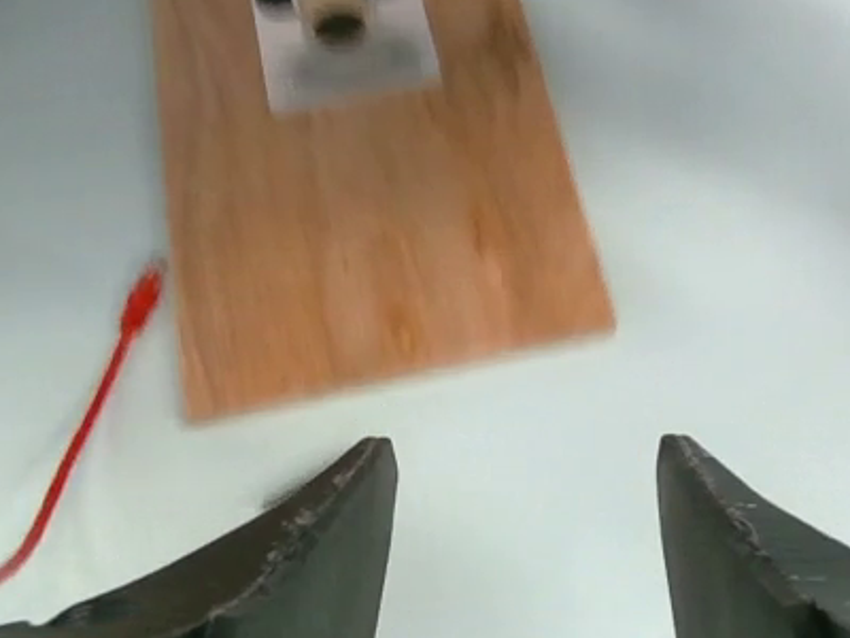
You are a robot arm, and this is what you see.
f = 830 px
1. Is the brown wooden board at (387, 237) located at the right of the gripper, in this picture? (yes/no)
no
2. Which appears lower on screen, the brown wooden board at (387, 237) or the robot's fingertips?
the robot's fingertips
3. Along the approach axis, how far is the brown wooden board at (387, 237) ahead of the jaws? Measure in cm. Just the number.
25.0
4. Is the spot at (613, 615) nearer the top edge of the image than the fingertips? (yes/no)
no
